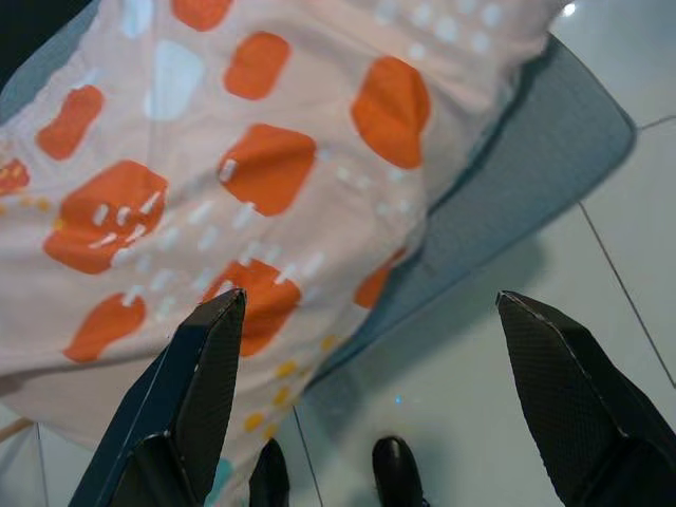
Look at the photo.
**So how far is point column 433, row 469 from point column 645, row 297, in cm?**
It comes to 41.2 centimetres.

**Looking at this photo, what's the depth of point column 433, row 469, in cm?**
I'd say 67.5 centimetres.

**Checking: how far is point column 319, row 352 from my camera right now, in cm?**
29.5 centimetres.

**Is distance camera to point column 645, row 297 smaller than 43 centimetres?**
No

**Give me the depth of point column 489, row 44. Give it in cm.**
28.5 centimetres from the camera.

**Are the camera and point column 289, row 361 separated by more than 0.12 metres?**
Yes

